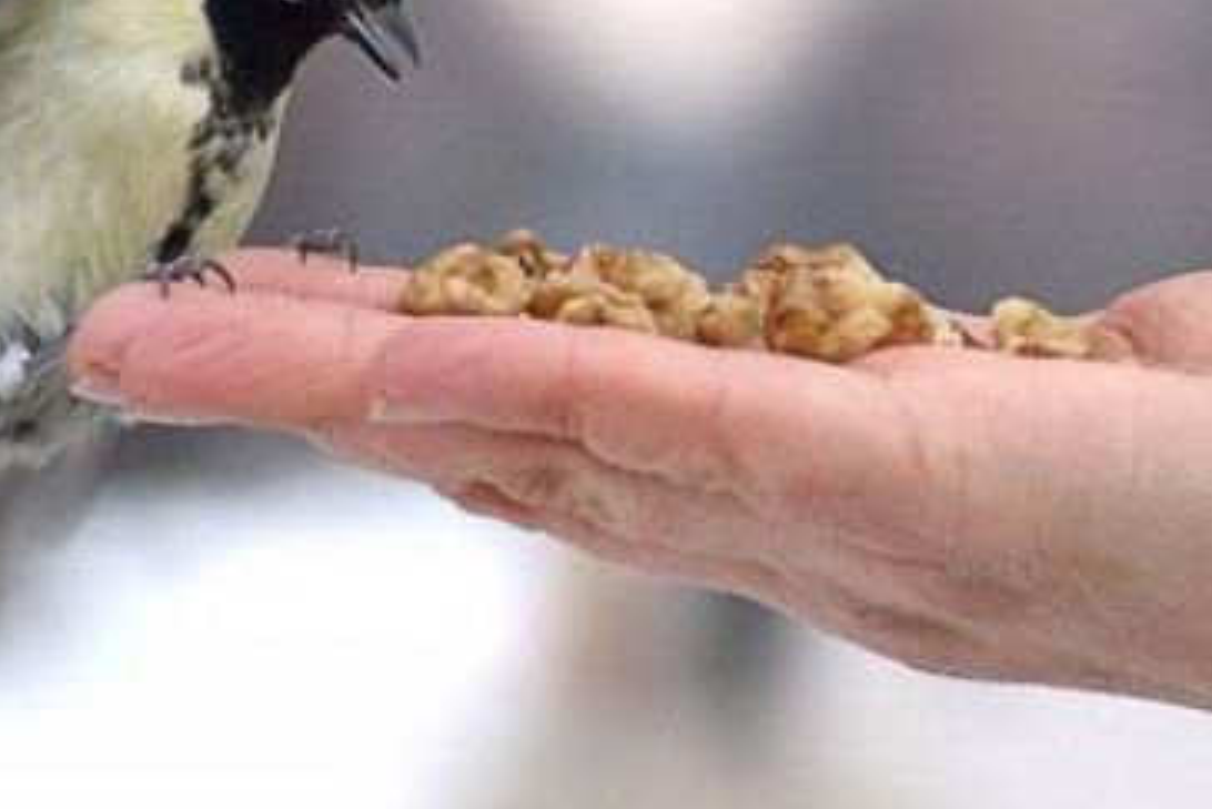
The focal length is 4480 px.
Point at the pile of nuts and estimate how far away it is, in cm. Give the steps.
Location: (730, 311)
Edges: (411, 277), (1117, 344)
Size in pixels = sqrt((1117 - 411)**2 + (344 - 277)**2) = 709 px
True size ~ 7.2 cm
Depth = focal length * true size / size in pixels = 4480 * 7.2 / 709 = 45.5 cm
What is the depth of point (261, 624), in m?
0.596
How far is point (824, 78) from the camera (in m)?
0.599
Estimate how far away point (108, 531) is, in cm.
58.9
